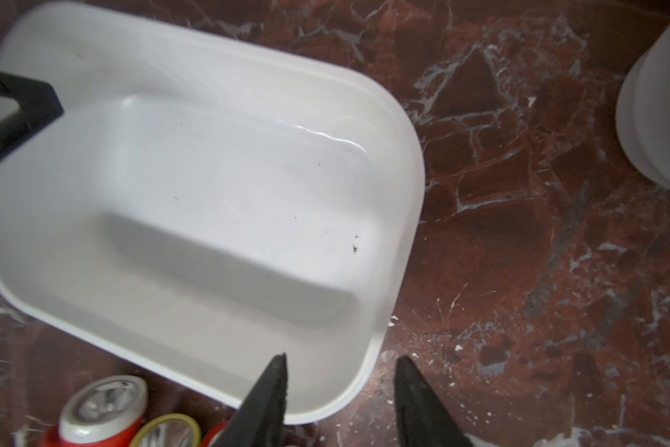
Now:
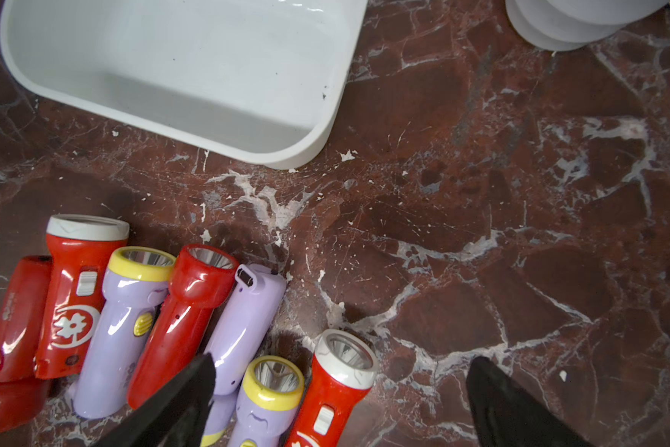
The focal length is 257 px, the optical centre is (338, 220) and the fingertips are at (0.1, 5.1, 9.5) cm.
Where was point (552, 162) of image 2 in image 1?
[669, 348]
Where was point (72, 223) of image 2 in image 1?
[84, 426]
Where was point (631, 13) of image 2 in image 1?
out of view
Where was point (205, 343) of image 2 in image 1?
out of view
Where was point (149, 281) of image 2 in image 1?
out of view
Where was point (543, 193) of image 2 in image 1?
[651, 387]
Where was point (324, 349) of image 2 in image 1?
out of view
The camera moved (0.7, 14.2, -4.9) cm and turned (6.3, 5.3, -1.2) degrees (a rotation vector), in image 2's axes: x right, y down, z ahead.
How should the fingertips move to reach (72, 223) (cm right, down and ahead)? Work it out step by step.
Same point in image 1: (84, 426)
Lens distortion: small
Corrected for the turn = (84, 426) rotated by (-6.3, -5.3, 1.2) degrees = (-7, 499)
Shift in y = 499 − 223 = 276 px
Pixels from centre = 499 − 220 = 279 px
Depth = (focal length × move down − pixels from centre × move ahead) ÷ shift = (257 × 14.2 − 279 × (-4.9)) ÷ 276 = (3649.4 − (-1367.1)) ÷ 276 = 5016.5 ÷ 276 = 18.2 cm
Right of the camera ≈ -19.0 cm
Down from the camera ≈ 0.2 cm
Offset = (right, down, depth) − fingertips = (-19.0, 0.2, 18.2) − (0.1, 5.1, 9.5) = (-19.1, -4.9, 8.7) cm
Between the fingers? no
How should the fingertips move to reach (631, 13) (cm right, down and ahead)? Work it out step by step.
Same point in image 1: out of view, so can't triangulate
Depth ≈ 16.6 cm
Right of the camera ≈ 19.0 cm
Down from the camera ≈ -12.5 cm
Offset = (right, down, depth) − fingertips = (19.0, -12.5, 16.6) − (0.1, 5.1, 9.5) = (18.9, -17.6, 7.1) cm
Between the fingers? no
